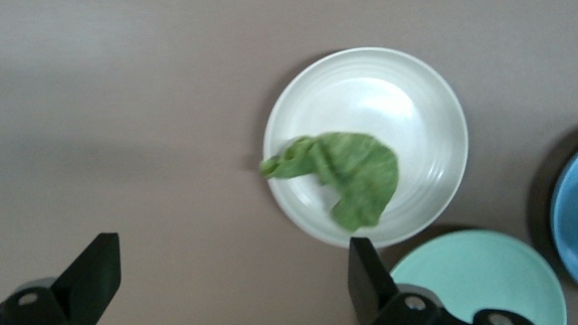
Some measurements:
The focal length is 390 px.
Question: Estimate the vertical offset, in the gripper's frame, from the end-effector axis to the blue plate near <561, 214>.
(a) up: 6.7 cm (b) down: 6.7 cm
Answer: b

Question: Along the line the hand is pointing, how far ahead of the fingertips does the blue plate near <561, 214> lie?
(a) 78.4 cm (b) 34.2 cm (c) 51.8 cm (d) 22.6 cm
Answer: d

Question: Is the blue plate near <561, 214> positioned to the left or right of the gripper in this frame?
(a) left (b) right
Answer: b

